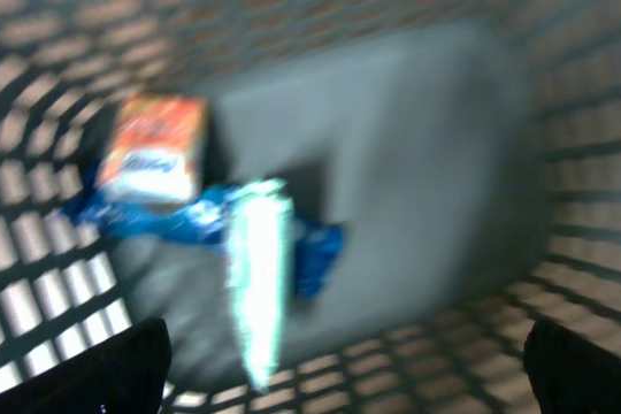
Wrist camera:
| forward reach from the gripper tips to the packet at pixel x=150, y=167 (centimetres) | 15.6 |
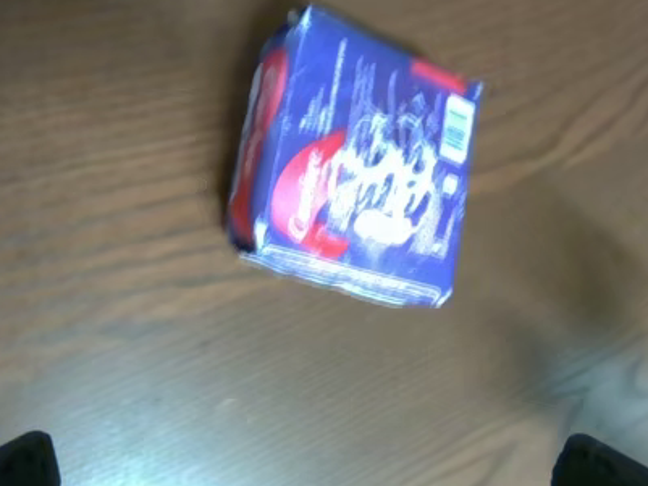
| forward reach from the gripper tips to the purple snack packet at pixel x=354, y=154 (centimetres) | 18.4 |
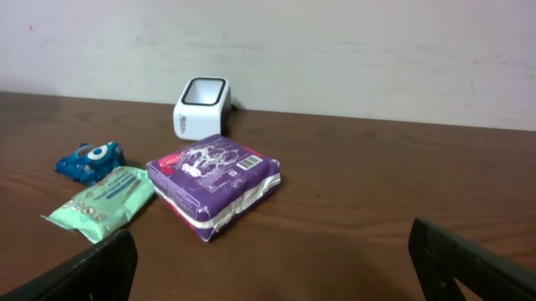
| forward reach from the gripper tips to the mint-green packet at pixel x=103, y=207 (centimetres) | 18.0 |
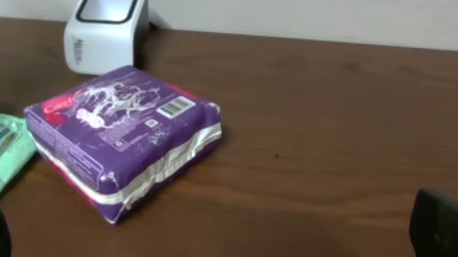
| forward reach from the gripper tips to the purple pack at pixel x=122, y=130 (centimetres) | 19.5 |
